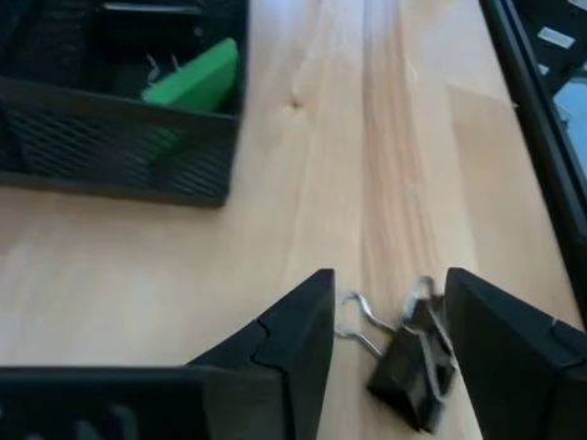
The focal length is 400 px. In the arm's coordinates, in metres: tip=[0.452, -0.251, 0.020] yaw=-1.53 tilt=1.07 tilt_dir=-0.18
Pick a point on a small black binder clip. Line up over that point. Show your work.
Small black binder clip: pixel (411, 379)
Going straight down, the gripper lands at: (357, 315)
Offset right in the picture ≈ 0.010 m
Offset up in the picture ≈ -0.020 m
Picture right, in the arm's axes = (cos(yaw), sin(yaw)) = (cos(-1.53), sin(-1.53)) = (0.041, -0.999)
Picture up, in the arm's axes = (-sin(yaw), cos(yaw)) = (0.999, 0.041)
Move = offset right · picture right + offset up · picture up = 0.010 · (0.041, -0.999) + (-0.020) · (0.999, 0.041) = (-0.020, -0.011) m
Goal = tip + move = (0.452, -0.251) + (-0.020, -0.011) = (0.432, -0.262) m
Distance to move = √((-0.020)² + (-0.011)²) = 0.023 m
Lined up already (within 0.02 m)? 0.023 ≥ 0.02, so no
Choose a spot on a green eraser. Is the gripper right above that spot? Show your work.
Green eraser: pixel (193, 90)
Going straight down, the gripper lands at: (357, 315)
Offset right in the picture ≈ -0.062 m
Offset up in the picture ≈ 0.055 m
Picture right, in the arm's axes = (cos(yaw), sin(yaw)) = (cos(-1.53), sin(-1.53)) = (0.041, -0.999)
Picture up, in the arm's axes = (-sin(yaw), cos(yaw)) = (0.999, 0.041)
Move = offset right · picture right + offset up · picture up = -0.062 · (0.041, -0.999) + 0.055 · (0.999, 0.041) = (0.052, 0.064) m
Goal = tip + move = (0.452, -0.251) + (0.052, 0.064) = (0.504, -0.187) m
Distance to move = √(0.052² + 0.064²) = 0.082 m
Lined up (within 0.02 m)? 0.082 ≥ 0.02, so no
